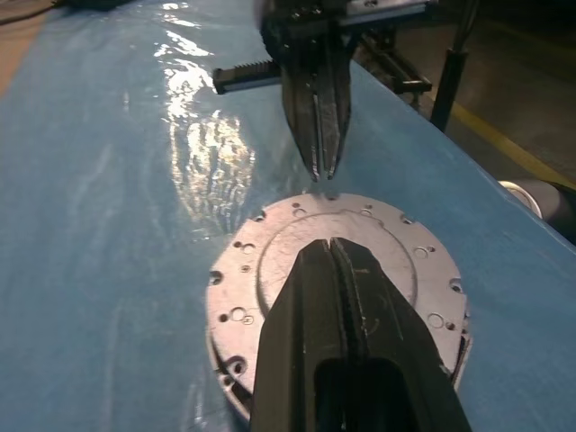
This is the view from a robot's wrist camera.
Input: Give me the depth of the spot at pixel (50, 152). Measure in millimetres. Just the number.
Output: 270
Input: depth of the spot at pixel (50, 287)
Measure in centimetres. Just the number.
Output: 18.0
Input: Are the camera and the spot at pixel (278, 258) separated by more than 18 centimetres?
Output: No.
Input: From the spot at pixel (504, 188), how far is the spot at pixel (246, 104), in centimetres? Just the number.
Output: 21.2
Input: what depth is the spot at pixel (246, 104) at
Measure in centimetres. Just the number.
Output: 30.6
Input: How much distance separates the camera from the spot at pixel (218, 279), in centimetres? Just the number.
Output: 13.0
